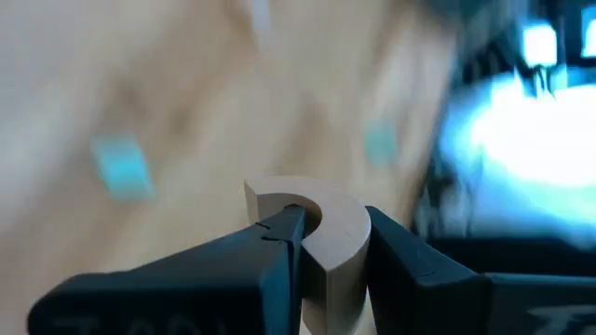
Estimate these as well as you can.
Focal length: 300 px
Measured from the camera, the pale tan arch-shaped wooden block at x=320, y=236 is 0.08m away.
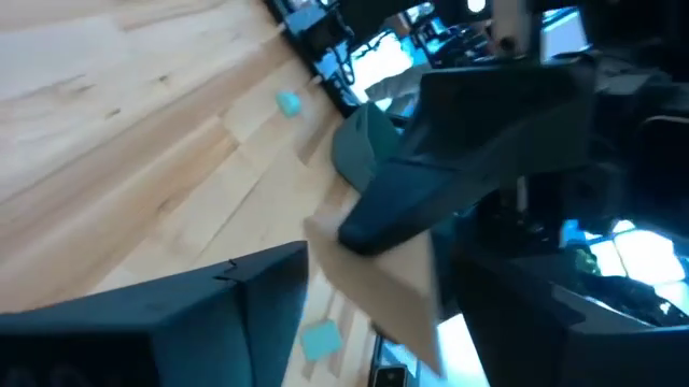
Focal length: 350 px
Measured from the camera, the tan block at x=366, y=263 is 0.09m away.
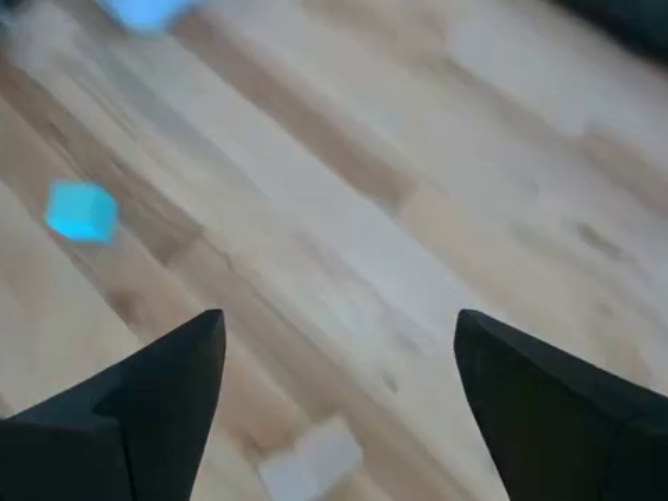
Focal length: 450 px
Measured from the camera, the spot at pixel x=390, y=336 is 0.29m away.
